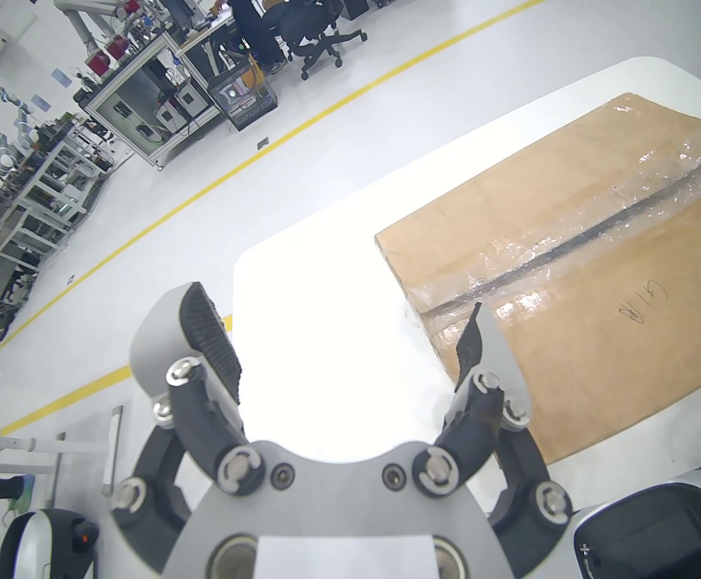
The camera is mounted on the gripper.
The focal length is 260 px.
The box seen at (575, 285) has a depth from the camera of 0.2 m.
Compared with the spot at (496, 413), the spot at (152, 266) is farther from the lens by 2.0 m.
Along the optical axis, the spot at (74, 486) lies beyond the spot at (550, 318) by 1.2 m.
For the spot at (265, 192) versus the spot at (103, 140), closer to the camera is the spot at (265, 192).
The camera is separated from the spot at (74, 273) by 2.8 m.
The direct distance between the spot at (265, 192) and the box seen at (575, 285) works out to 1.9 m.
